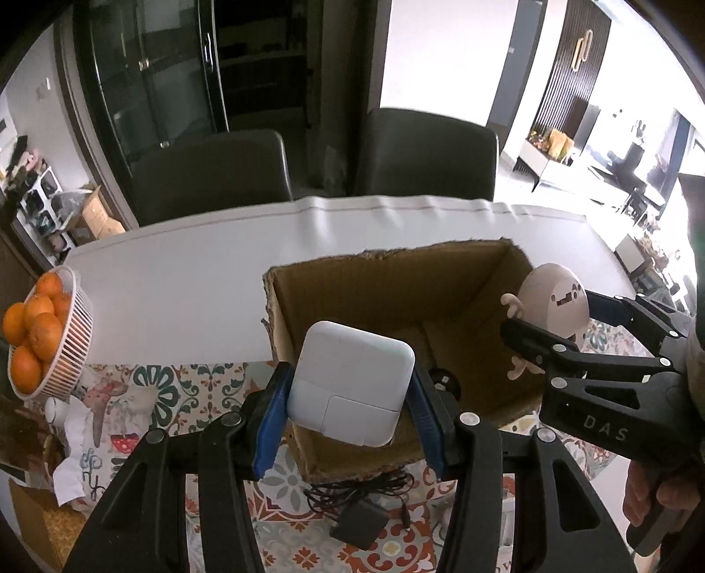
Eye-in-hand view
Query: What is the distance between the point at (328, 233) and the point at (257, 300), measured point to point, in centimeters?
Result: 15.9 cm
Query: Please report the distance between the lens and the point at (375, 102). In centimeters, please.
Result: 98.1 cm
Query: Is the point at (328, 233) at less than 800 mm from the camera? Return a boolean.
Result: true
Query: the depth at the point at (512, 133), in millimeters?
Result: 2023 mm
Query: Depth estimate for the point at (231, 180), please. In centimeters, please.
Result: 45.6 cm
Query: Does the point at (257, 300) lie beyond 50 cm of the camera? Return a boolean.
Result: false
